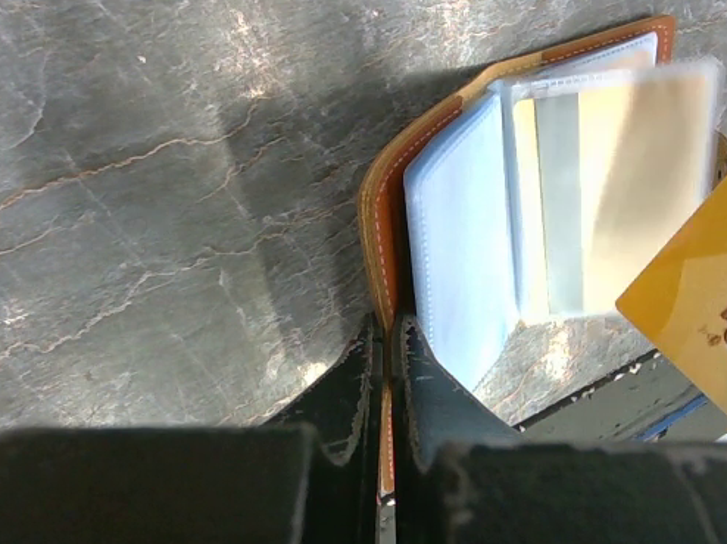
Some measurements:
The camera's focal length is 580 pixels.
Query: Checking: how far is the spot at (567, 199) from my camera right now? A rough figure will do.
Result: 7 inches.
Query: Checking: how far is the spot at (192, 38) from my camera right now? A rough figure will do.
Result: 5 inches.
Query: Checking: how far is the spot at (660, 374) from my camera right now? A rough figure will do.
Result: 12 inches.
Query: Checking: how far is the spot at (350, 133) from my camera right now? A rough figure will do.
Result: 6 inches.
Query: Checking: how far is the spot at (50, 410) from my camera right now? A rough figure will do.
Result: 6 inches.
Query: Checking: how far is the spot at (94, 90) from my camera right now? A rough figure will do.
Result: 5 inches.
